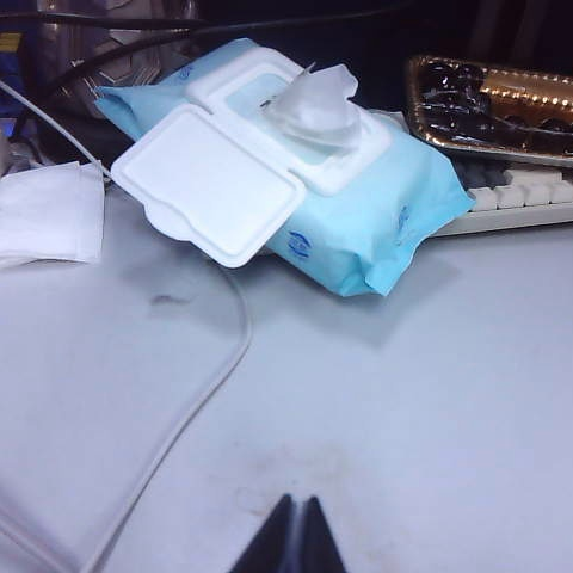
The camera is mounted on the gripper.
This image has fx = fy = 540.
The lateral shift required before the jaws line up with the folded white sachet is 8 inches to the left.
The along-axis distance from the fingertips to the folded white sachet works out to 11 inches.
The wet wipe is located 12 inches from the end effector's fingertips.
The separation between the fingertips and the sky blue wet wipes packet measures 9 inches.
